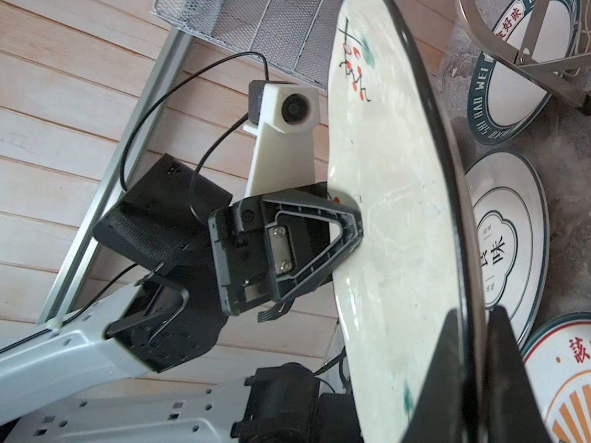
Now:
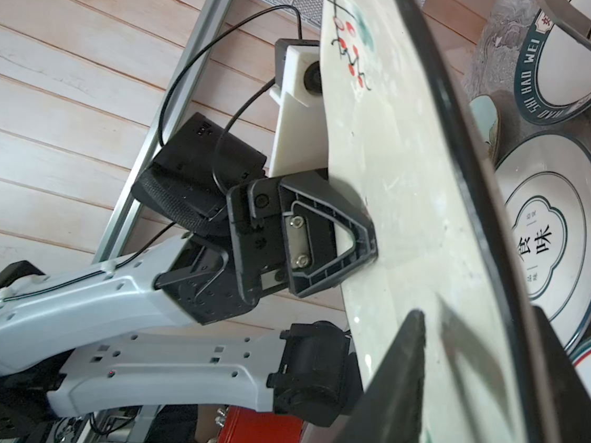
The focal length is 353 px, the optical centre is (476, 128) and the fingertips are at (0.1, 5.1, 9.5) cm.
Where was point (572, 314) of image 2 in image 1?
[523, 313]
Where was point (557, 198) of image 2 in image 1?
[508, 210]
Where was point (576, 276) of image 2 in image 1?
[525, 278]
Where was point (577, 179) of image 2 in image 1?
[523, 191]
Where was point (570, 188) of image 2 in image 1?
[518, 199]
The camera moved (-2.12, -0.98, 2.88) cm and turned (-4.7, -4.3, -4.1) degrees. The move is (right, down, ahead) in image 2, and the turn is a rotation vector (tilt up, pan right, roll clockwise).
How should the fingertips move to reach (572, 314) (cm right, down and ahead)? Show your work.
Match in image 1: (523, 313)
Lens distortion: small
Corrected for the turn = (523, 313) rotated by (4.7, 4.3, 4.1) degrees = (536, 283)
Shift in x = 536 − 572 = -36 px
Pixels from centre = 536 − 476 = 60 px
Depth = (focal length × move right − pixels from centre × move ahead) ÷ shift = (353 × (-2.12) − 60 × 2.88) ÷ (-36) = (-748.36 − 172.8) ÷ (-36) = -921.16 ÷ (-36) = 25.6 cm
Right of the camera ≈ 7.1 cm
Down from the camera ≈ 12.6 cm
From the fingertips = (right, down, depth) − fingertips = (7.1, 12.6, 25.6) − (0.1, 5.1, 9.5) = (7.0, 7.5, 16.1) cm
Between the fingers? no
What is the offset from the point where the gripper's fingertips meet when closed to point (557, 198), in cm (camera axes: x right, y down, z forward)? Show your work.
Match in image 1: (508, 210)
Lens distortion: small
Corrected for the turn = (508, 210) rotated by (4.7, 4.3, 4.1) degrees = (529, 184)
Shift in x = 529 − 557 = -28 px
Pixels from centre = 529 − 476 = 53 px
Depth = (focal length × move right − pixels from centre × move ahead) ÷ shift = (353 × (-2.12) − 53 × 2.88) ÷ (-28) = (-748.36 − 152.64) ÷ (-28) = -901 ÷ (-28) = 32.2 cm
Right of the camera ≈ 7.4 cm
Down from the camera ≈ 5.9 cm
From the fingertips = (right, down, depth) − fingertips = (7.4, 5.9, 32.2) − (0.1, 5.1, 9.5) = (7.3, 0.8, 22.7) cm
Between the fingers? no
